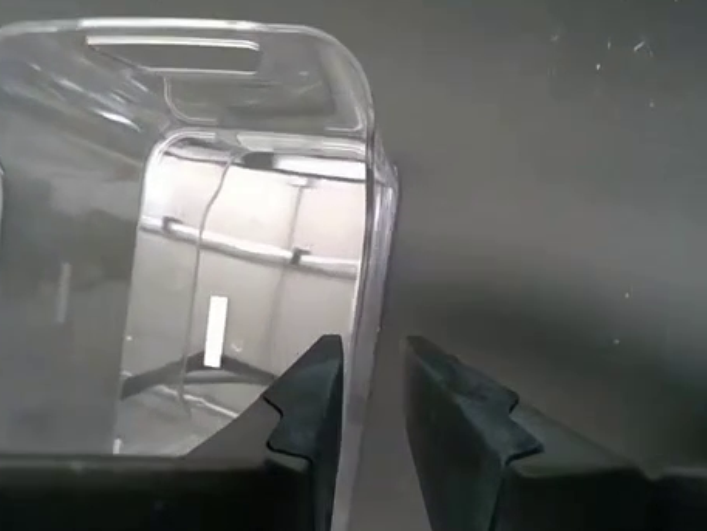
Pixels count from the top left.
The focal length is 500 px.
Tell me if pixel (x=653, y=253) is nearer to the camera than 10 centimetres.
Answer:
no
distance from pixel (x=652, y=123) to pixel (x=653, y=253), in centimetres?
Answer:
5.8 centimetres
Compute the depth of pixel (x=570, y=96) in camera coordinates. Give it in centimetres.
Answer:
23.5 centimetres
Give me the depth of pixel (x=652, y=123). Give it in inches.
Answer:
9.0 inches
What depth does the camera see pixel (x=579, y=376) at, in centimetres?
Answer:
23.4 centimetres
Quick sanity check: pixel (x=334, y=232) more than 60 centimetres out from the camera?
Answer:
no
